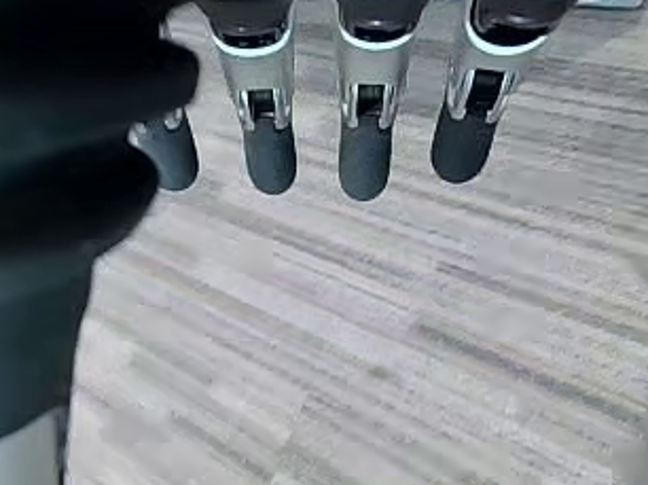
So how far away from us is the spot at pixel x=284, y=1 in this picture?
Roughly 12.4 centimetres.
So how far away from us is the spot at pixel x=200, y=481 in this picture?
Roughly 77.5 centimetres.
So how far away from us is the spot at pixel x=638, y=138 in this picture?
Roughly 62.2 centimetres.
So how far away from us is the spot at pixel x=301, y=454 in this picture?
Roughly 71.2 centimetres.
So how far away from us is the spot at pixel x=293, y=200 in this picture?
Roughly 81.1 centimetres.
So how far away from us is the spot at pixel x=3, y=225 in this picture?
Roughly 6.0 centimetres.
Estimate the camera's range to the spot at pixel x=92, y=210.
Roughly 6.9 centimetres.
